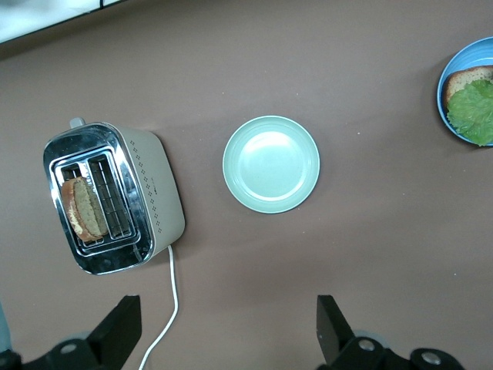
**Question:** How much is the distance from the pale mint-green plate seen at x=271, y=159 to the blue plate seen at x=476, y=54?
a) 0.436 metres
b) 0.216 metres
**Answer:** a

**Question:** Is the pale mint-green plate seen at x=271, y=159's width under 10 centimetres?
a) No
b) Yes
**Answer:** a

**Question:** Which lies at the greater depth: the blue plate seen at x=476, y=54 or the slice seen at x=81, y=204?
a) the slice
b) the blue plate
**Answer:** b

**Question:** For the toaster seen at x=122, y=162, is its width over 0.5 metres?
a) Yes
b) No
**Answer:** b

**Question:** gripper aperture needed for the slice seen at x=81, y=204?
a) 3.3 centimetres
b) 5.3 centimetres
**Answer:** b

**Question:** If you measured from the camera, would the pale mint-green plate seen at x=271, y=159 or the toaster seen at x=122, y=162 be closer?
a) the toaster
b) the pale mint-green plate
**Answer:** a

